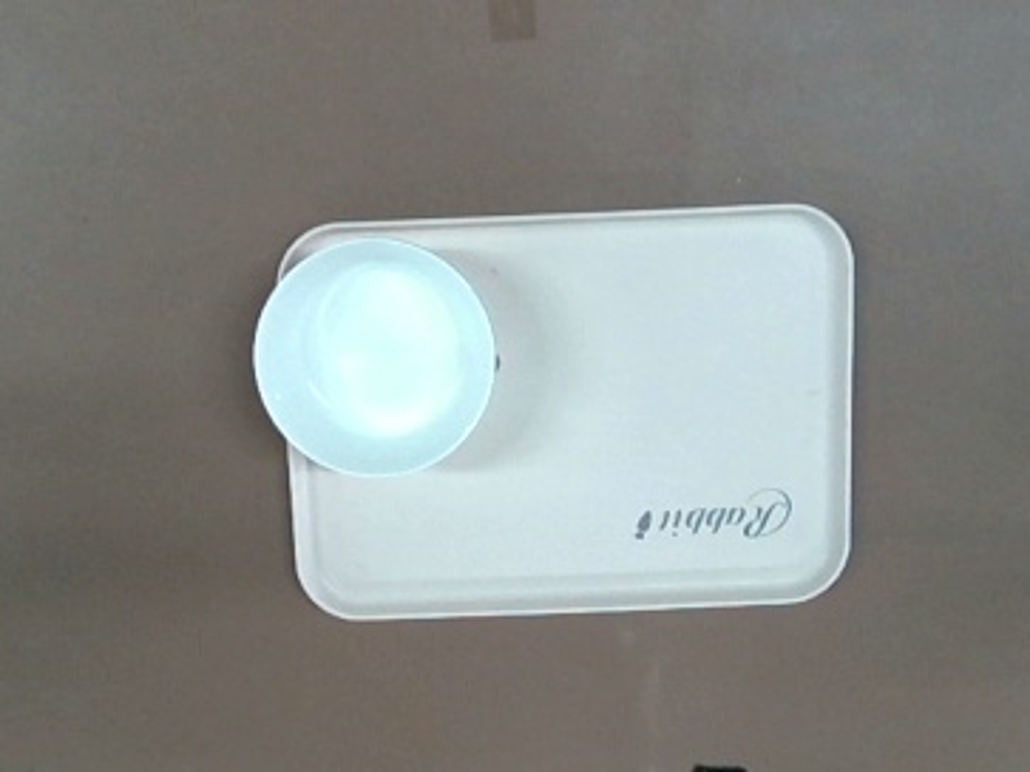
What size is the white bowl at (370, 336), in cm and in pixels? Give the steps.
Actual size: about 11.9 cm
Edge pixels: (256, 357), (495, 357)
Size in the image = 495 - 256 = 239 px
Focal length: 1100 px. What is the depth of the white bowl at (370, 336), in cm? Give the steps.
Distance = focal length * actual size / size in the image = 1100 * 11.9 / 239 = 54.8 cm
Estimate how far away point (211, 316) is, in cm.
59.6
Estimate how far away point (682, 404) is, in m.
0.598
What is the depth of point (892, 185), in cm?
58.1
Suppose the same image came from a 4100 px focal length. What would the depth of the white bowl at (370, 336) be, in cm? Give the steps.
Distance = focal length * actual size / size in the image = 4100 * 11.9 / 239 = 204.1 cm
